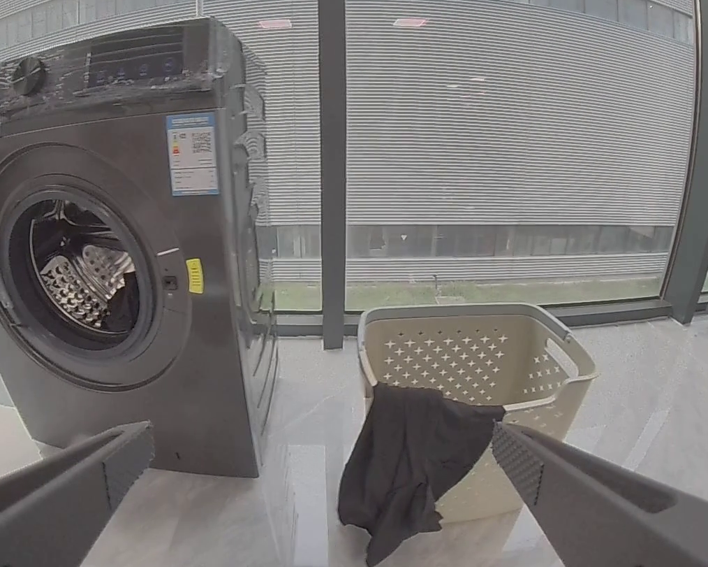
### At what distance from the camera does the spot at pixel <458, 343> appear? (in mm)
744 millimeters

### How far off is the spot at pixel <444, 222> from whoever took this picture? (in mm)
1159 millimeters

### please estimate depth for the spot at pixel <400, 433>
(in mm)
476 millimeters

